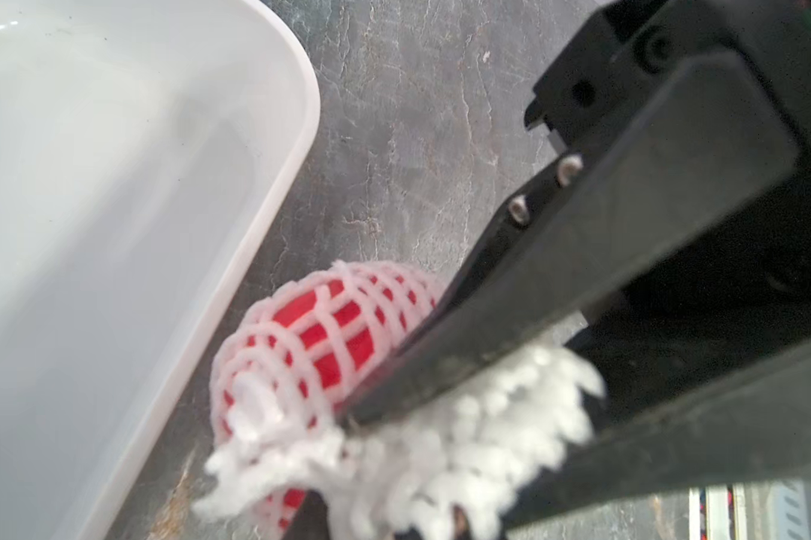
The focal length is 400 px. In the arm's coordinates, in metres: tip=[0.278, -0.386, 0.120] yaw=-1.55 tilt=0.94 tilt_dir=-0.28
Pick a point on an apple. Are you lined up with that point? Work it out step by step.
Apple: at (331, 342)
Spot straight below the gripper: (301, 471)
Error right in the image ~ -0.018 m (as if seen from straight overhead; perspective puts the point's pixel right of the landing spot)
Error up in the image ~ 0.027 m
Image right, in the arm's axes = (cos(yaw), sin(yaw)) = (cos(-1.55), sin(-1.55)) = (0.021, -1.000)
Image up, in the arm's axes = (-sin(yaw), cos(yaw)) = (1.000, 0.021)
Move = error right * image right + error up * image up = -0.018 * (0.021, -1.000) + 0.027 * (1.000, 0.021) = (0.027, 0.019) m
Goal = tip + move = (0.278, -0.386) + (0.027, 0.019) = (0.305, -0.367) m
Length of the move = sqrt(0.027**2 + 0.019**2) = 0.033 m
Lined up (within 0.02 m)? 0.033 >= 0.02, so no
